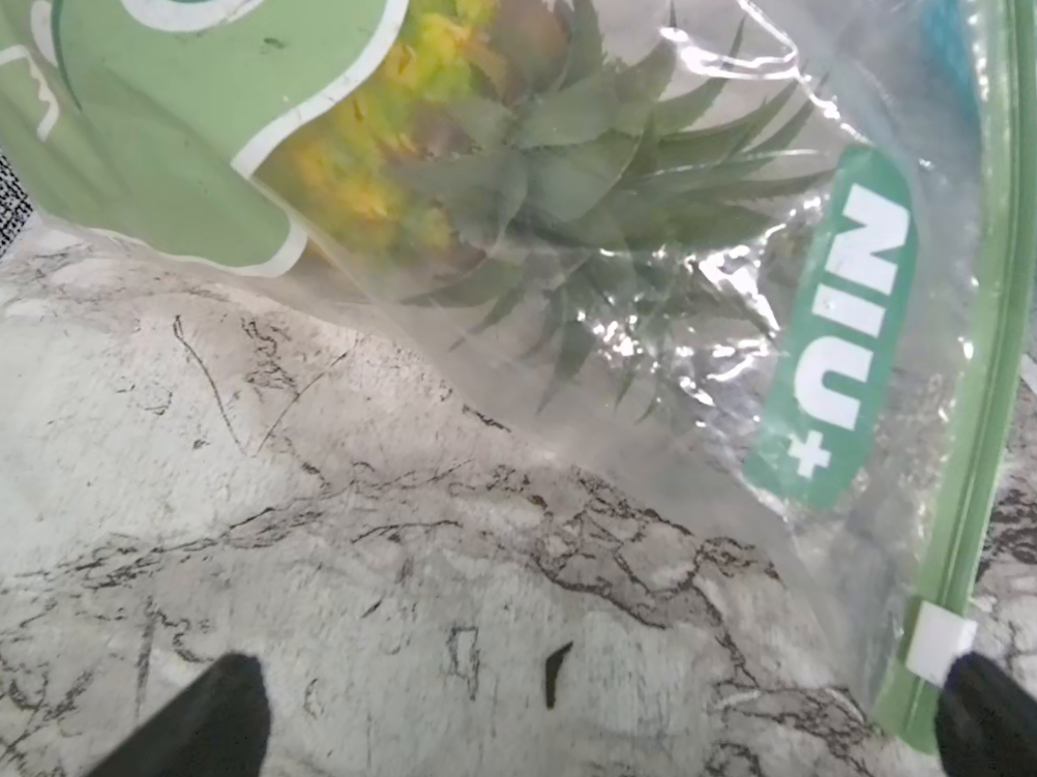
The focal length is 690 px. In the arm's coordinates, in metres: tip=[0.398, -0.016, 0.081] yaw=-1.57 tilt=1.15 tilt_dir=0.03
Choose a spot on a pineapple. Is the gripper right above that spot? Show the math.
Pineapple: pixel (422, 136)
Spot straight below the gripper: (618, 761)
Gap right in the image ≈ -0.034 m
Gap up in the image ≈ 0.100 m
Image right, in the arm's axes = (cos(yaw), sin(yaw)) = (cos(-1.57), sin(-1.57)) = (0.001, -1.000)
Image up, in the arm's axes = (-sin(yaw), cos(yaw)) = (1.000, 0.001)
Move = gap right × image right + gap up × image up = -0.034 × (0.001, -1.000) + 0.100 × (1.000, 0.001) = (0.100, 0.034) m
New position = tip + move = (0.398, -0.016) + (0.100, 0.034) = (0.498, 0.018) m
Length of the move = √(0.100² + 0.034²) = 0.106 m
Lined up (within 0.02 m)? 0.106 ≥ 0.02, so no
